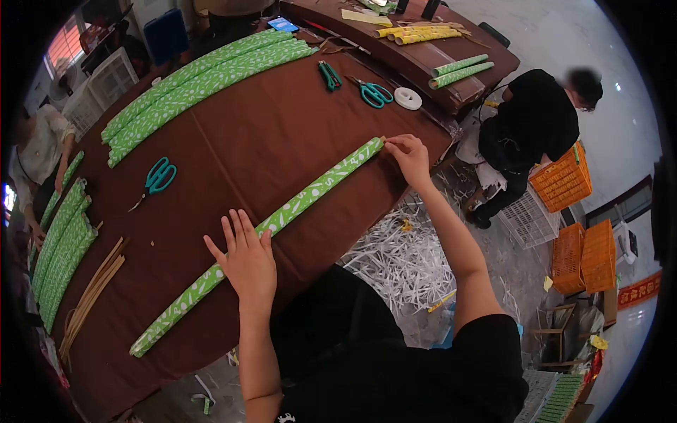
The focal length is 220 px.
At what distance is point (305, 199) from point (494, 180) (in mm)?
1165

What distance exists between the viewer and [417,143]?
0.395 metres

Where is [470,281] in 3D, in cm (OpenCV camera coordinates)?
(23.5, 12.4, 31.9)

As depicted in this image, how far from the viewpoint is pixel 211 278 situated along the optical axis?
299mm

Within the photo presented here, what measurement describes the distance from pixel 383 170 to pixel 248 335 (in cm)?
40.3

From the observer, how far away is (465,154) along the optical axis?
1030mm

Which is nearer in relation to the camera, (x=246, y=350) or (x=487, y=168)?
(x=246, y=350)

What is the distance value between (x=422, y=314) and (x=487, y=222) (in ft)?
2.736

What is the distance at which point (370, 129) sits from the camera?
0.492m

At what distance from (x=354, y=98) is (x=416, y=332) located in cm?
120.5

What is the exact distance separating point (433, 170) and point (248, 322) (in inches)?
57.65

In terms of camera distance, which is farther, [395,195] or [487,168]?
[487,168]

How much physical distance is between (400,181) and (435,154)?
15.8 cm

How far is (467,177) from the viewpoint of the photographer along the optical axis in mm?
1451

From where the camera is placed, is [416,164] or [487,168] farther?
[487,168]

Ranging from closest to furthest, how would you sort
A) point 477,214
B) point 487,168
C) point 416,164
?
point 416,164
point 487,168
point 477,214

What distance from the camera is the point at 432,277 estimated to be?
1114 millimetres

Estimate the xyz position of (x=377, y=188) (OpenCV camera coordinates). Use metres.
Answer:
(0.079, -0.048, 0.427)

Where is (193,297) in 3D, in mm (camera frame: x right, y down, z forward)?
(-240, 141, 281)

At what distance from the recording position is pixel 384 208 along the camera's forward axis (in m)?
0.428

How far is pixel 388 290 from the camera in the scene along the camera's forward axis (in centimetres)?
109.6

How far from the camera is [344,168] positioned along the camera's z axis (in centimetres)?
39.9

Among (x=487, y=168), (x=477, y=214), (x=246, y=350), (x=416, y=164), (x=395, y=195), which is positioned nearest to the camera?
(x=246, y=350)
